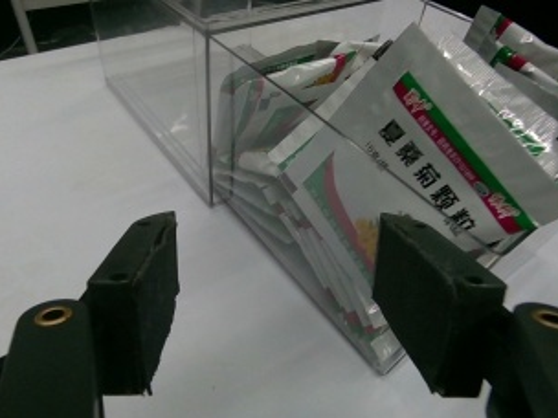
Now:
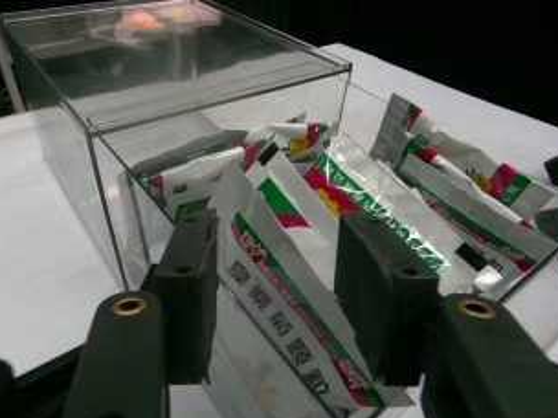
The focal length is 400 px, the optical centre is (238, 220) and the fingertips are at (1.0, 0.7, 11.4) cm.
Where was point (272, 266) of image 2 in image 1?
[434, 118]
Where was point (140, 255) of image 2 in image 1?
[225, 166]
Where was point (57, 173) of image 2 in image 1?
[125, 98]
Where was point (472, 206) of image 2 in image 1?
out of view
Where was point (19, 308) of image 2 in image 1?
[110, 214]
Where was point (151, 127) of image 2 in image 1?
[255, 32]
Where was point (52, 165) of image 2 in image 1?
[118, 91]
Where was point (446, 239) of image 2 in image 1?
[549, 127]
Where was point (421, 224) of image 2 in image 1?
[523, 116]
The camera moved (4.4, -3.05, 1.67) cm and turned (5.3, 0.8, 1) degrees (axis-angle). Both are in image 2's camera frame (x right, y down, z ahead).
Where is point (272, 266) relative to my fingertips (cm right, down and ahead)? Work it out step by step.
Same point in image 1: (434, 118)
Lens distortion: small
Corrected for the turn = (434, 118) rotated by (-5.3, -0.8, -1) degrees = (422, 154)
Parallax in x = 422 − 272 = 150 px
Pixels from centre = 422 − 238 = 184 px
Depth = (focal length × move right − pixels from centre × move ahead) / parallax = (400 × 4.4 − 184 × 1.67) / 150 = (1760 − 307.28) / 150 = 1452.72 / 150 = 9.7 cm
Right of the camera = (x − centre x) × depth / focal length = (272 − 238) × 9.7 / 400 = 0.8 cm
Down from the camera = (y − centre y) × depth / focal length = (266 − 220) × 9.7 / 400 = 1.1 cm
From the fingertips = (right, down, depth) − fingertips = (0.8, 1.1, 9.7) − (1.0, 0.7, 11.4) = (-0.2, 0.4, -1.7) cm
Is that point where the fingertips would close? yes
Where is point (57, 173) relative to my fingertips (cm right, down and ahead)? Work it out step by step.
Same point in image 1: (125, 98)
Lens distortion: small
Corrected for the turn = (125, 98) rotated by (-5.3, -0.8, -1) degrees = (120, 139)
Parallax in x = 120 − 57 = 63 px
Pixels from centre = 120 − 238 = -118 px
Depth = (focal length × move right − pixels from centre × move ahead) / parallax = (400 × 4.4 − (-118) × 1.67) / 63 = (1760 − (-197.06)) / 63 = 1957.06 / 63 = 31.1 cm
Right of the camera = (x − centre x) × depth / focal length = (57 − 238) × 31.1 / 400 = -14.1 cm
Down from the camera = (y − centre y) × depth / focal length = (173 − 220) × 31.1 / 400 = -3.7 cm
From the fingertips = (right, down, depth) − fingertips = (-14.1, -3.7, 31.1) − (1.0, 0.7, 11.4) = (-15.1, -4.4, 19.7) cm
Is that point where the fingertips would close? no
